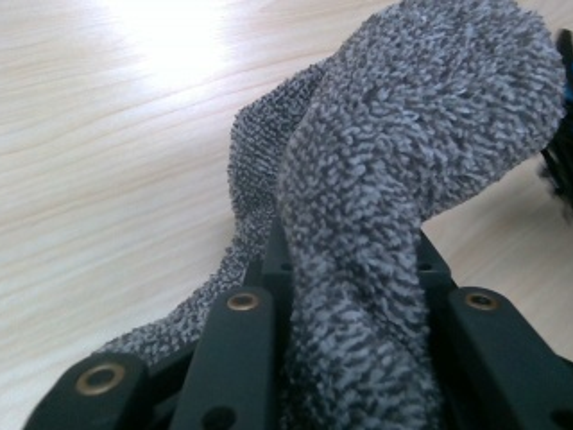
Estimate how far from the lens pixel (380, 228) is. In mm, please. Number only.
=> 71
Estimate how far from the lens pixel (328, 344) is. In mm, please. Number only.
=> 65
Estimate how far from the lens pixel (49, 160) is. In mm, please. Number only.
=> 176
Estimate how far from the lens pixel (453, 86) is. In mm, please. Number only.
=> 78
